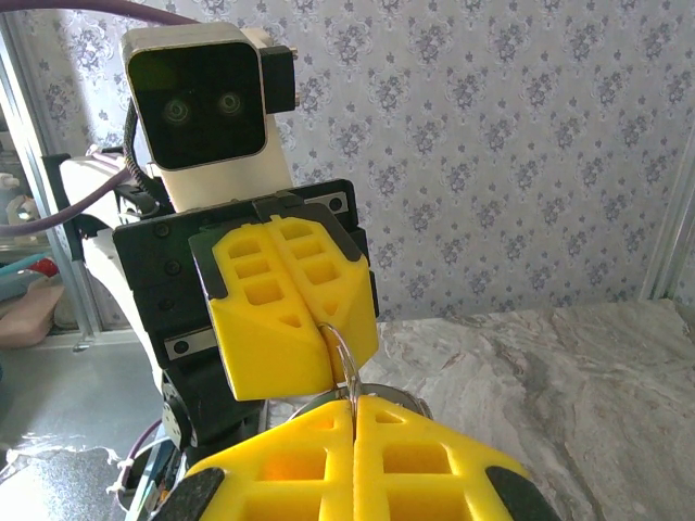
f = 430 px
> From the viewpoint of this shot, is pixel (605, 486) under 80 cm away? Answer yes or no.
yes
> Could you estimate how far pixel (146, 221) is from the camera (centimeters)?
15.7 cm
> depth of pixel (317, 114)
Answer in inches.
24.4 in
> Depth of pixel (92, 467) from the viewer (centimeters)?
45.7 cm
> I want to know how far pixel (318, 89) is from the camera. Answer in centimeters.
60.5 cm
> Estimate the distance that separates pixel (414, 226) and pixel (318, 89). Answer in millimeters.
263 mm
